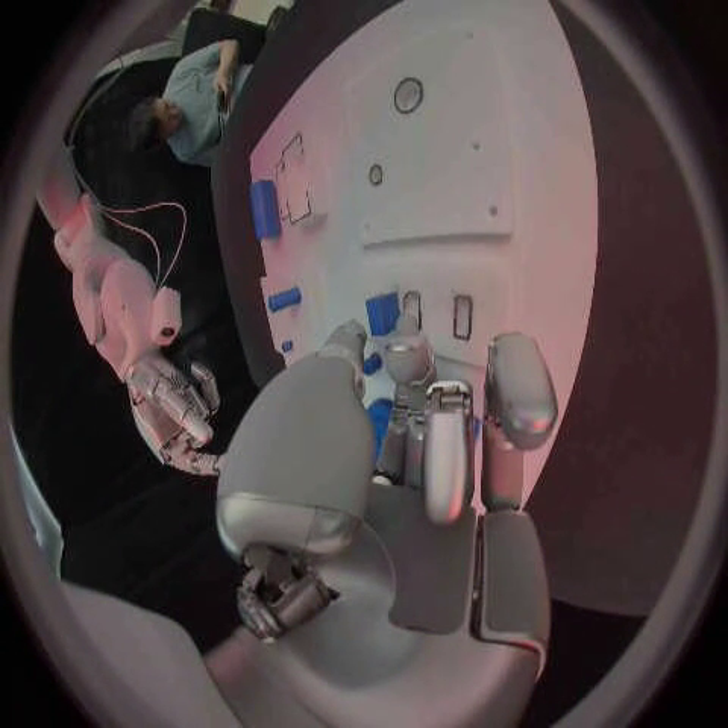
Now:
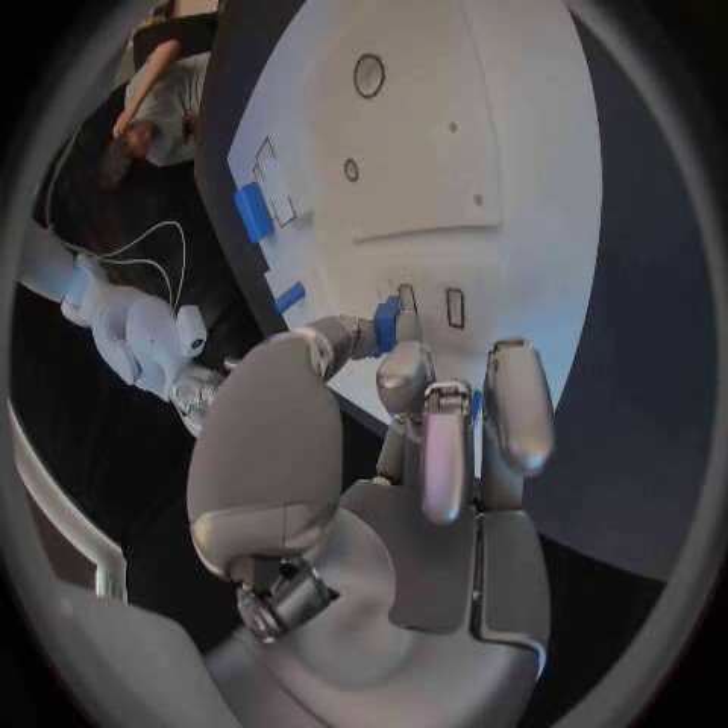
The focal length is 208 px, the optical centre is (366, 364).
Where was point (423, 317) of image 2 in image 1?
[428, 327]
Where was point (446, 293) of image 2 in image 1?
[455, 300]
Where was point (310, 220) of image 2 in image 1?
[322, 222]
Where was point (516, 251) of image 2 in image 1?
[524, 262]
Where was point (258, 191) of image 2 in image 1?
[274, 190]
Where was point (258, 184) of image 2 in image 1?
[276, 183]
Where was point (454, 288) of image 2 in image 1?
[463, 295]
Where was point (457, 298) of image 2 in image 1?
[465, 306]
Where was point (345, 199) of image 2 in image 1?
[363, 202]
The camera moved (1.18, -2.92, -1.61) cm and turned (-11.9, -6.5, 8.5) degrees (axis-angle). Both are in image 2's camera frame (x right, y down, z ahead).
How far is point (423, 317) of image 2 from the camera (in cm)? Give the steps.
Same point in image 1: (428, 327)
Lens distortion: too large to triangulate
Depth ≈ 14.8 cm
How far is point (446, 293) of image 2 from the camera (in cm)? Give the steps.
Same point in image 1: (455, 300)
Lens distortion: too large to triangulate
Depth ≈ 12.5 cm
